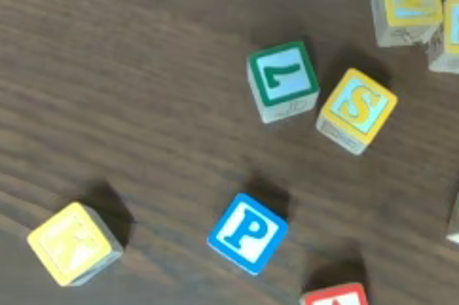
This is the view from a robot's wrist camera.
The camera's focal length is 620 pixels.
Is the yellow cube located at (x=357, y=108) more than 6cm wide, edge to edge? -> nope
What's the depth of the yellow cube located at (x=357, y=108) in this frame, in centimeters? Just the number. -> 31.5
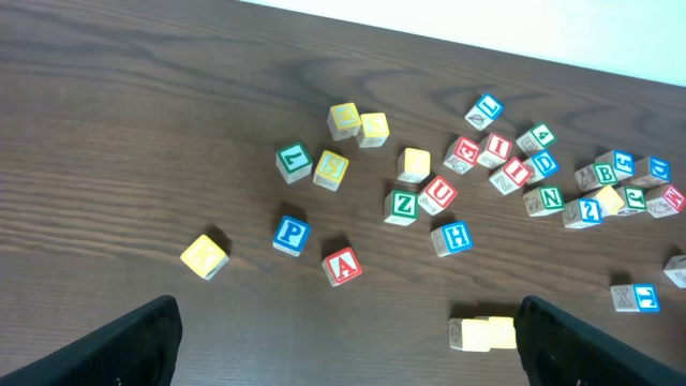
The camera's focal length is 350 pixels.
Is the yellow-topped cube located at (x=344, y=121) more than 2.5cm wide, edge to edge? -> yep
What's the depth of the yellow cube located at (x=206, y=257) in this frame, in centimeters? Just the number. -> 32.8
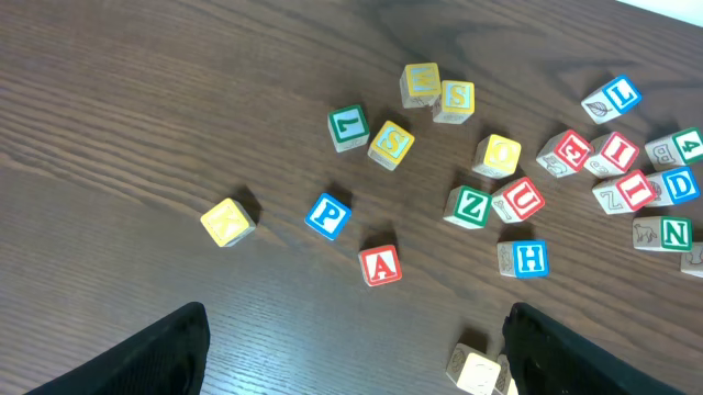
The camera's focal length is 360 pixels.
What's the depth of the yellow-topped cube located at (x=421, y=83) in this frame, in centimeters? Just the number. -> 32.3
